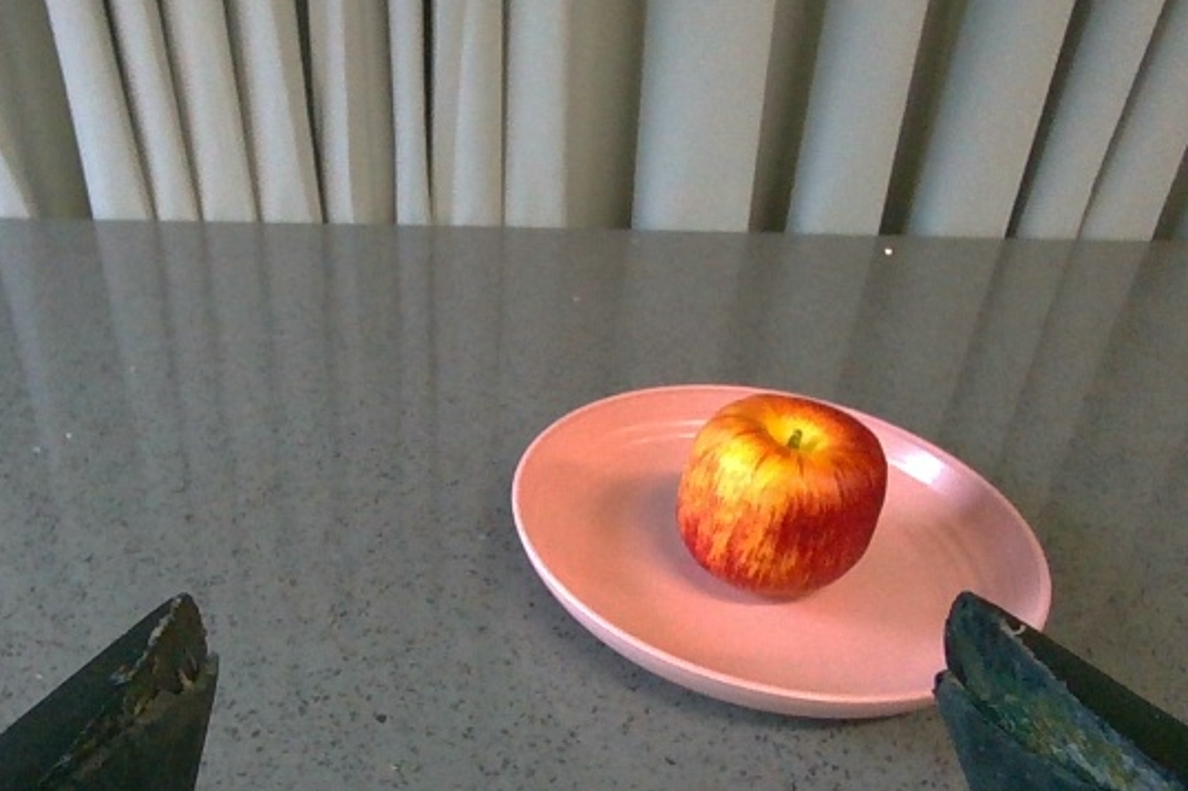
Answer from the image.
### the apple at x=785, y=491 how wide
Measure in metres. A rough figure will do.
0.07 meters

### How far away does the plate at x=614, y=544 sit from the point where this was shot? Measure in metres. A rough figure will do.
0.35 meters

